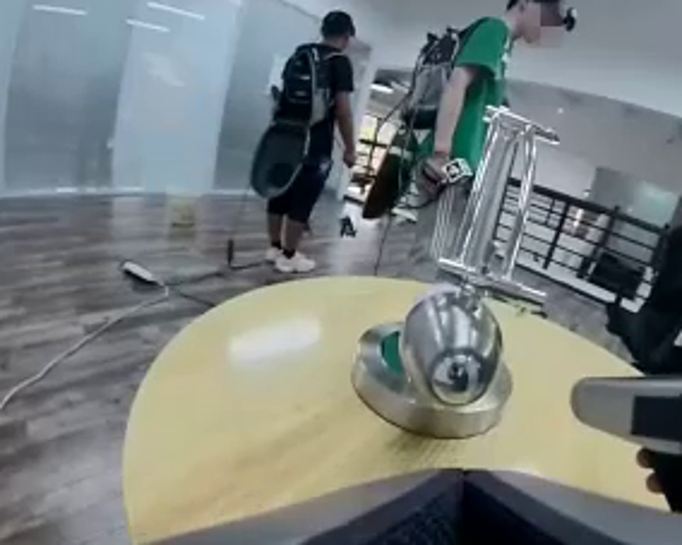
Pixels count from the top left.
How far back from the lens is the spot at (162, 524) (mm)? Its depth is about 174 mm.
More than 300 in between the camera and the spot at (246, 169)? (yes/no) no
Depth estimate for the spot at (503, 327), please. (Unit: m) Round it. About 0.50 m from the camera.
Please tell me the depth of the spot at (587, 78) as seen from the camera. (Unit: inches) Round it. Roughly 115 in from the viewpoint.
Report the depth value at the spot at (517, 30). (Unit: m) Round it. Looks like 1.27 m.
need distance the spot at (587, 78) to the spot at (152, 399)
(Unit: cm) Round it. It's about 427 cm.
